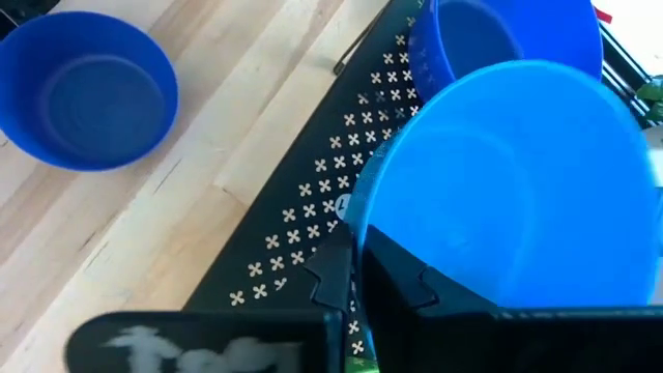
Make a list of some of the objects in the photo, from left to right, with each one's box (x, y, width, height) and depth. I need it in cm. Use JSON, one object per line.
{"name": "dark blue bowl", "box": [0, 11, 178, 160], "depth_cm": 27.6}
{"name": "dark blue bowl", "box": [409, 0, 194, 102], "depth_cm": 22.2}

